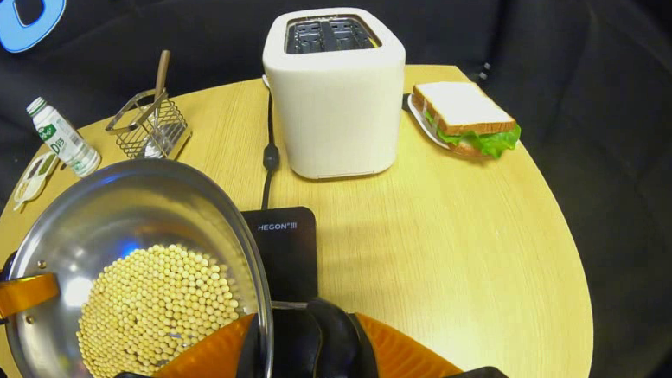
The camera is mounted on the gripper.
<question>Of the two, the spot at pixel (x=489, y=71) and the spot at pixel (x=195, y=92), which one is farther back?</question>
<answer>The spot at pixel (x=489, y=71)</answer>
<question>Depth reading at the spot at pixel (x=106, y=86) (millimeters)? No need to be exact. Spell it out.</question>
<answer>Five hundred twelve millimetres</answer>
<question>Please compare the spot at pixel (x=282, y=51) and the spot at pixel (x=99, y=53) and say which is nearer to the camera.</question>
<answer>The spot at pixel (x=282, y=51)</answer>
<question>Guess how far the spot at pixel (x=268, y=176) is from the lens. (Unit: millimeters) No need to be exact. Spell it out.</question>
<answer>Three hundred nine millimetres</answer>
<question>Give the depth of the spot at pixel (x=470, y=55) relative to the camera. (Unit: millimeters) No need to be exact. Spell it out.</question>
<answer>Six hundred fifty-eight millimetres</answer>
